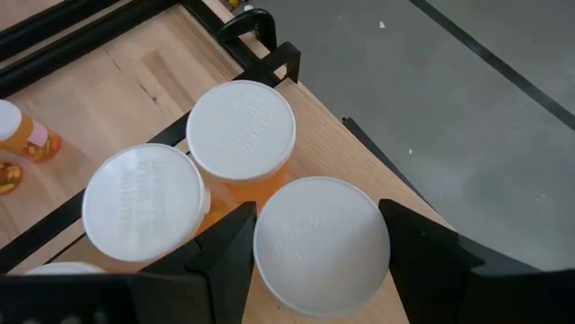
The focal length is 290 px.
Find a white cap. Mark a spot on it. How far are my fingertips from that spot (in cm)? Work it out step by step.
Where the fingertips would meet: at (321, 211), depth ~ 10.9 cm
White cap: at (320, 237), depth ~ 9.5 cm
Forward = object depth - fingertip depth = 9.5 - 10.9 = -1.4 cm
Right of the fingertips ~ -0.2 cm
Down from the fingertips ~ 0.6 cm
Straight-line distance = sqrt(forward**2 + right**2 + down**2) = sqrt((-1.4)**2 + (-0.2)**2 + 0.6**2) = 1.5 cm
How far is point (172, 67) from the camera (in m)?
0.374
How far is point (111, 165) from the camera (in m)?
0.105
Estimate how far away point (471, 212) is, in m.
1.209
